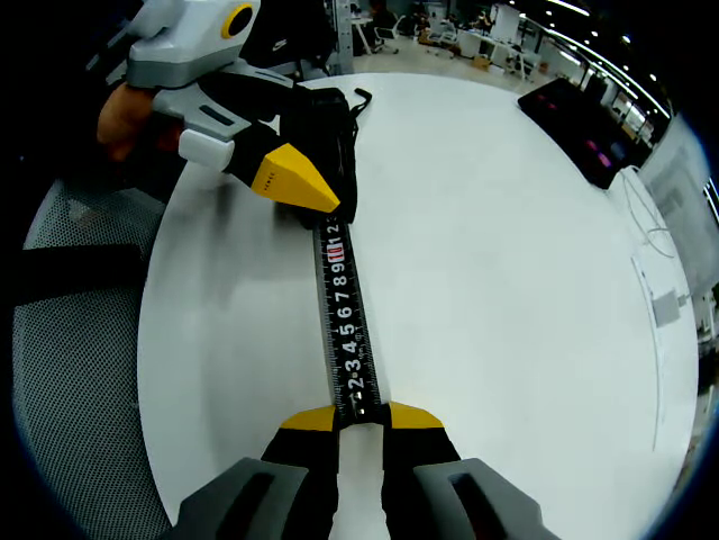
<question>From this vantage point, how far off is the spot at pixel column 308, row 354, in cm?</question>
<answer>13.7 cm</answer>
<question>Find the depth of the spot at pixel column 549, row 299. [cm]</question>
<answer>13.9 cm</answer>
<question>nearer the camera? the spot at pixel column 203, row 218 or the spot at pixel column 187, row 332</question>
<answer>the spot at pixel column 187, row 332</answer>
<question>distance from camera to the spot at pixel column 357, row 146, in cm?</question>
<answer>20.5 cm</answer>
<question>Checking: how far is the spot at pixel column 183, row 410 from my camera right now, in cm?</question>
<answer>12.1 cm</answer>
